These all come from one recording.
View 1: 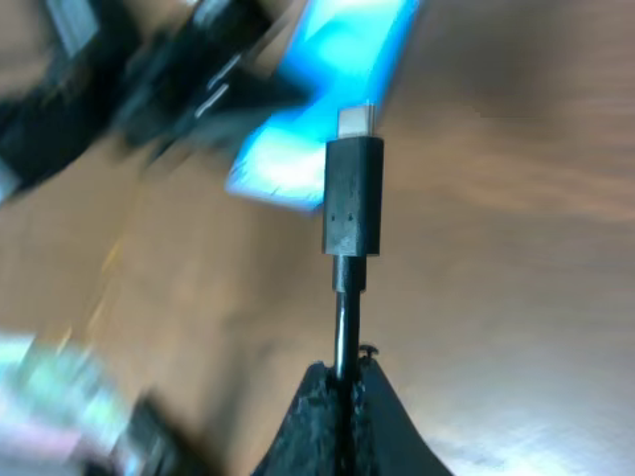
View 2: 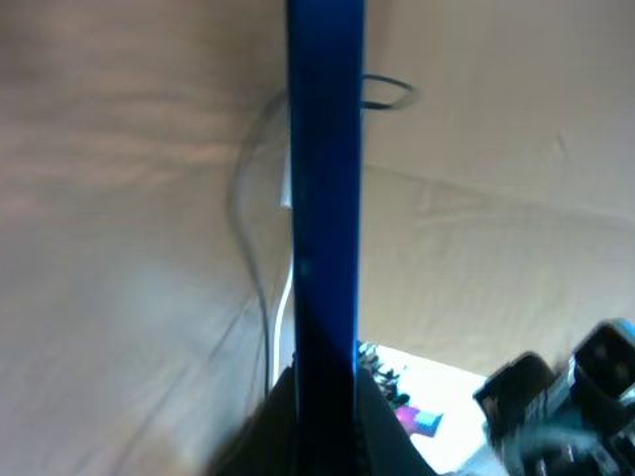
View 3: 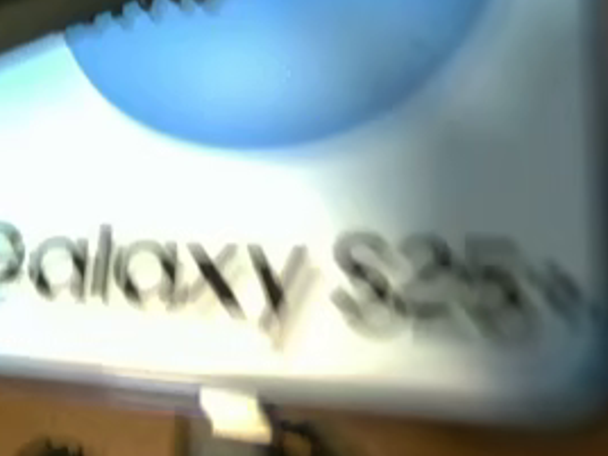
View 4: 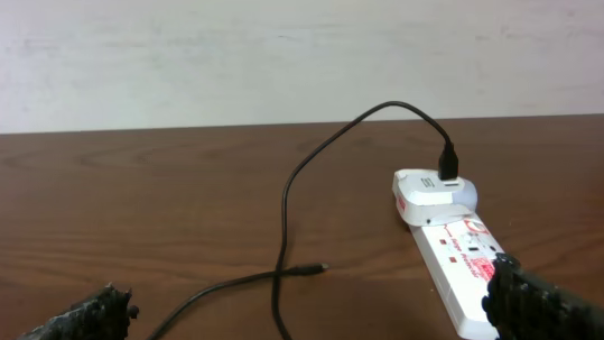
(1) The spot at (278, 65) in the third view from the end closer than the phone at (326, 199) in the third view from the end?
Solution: no
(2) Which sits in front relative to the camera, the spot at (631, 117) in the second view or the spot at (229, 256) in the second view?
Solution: the spot at (229, 256) in the second view
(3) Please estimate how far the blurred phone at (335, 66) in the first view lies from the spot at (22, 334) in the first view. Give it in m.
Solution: approx. 0.938 m
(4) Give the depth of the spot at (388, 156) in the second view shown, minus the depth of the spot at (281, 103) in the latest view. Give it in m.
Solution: 0.317 m
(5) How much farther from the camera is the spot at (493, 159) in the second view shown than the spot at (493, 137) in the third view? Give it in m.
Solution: 0.760 m
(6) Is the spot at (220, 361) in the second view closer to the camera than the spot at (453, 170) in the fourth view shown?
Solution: no
